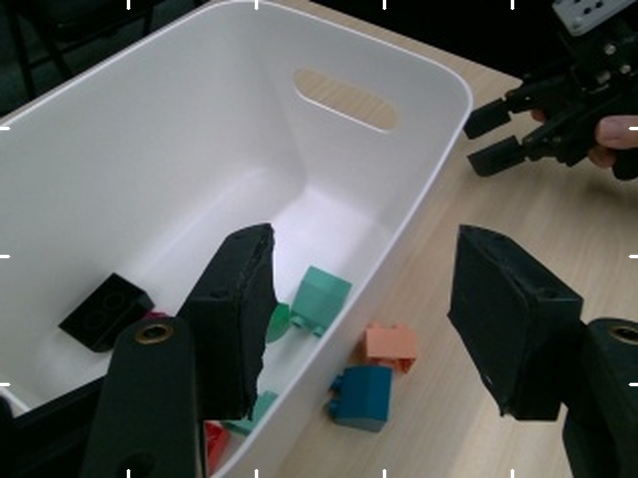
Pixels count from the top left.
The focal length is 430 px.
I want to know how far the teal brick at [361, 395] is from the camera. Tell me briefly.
Approximately 10.1 inches.
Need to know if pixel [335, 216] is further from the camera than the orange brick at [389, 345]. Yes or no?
yes
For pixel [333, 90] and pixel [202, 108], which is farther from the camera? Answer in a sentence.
It's pixel [333, 90].
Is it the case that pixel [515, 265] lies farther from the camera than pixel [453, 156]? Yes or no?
no
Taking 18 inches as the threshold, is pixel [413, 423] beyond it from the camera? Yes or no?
no
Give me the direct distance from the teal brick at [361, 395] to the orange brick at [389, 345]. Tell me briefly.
Roughly 1.4 inches.
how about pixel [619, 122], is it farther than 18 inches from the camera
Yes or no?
no
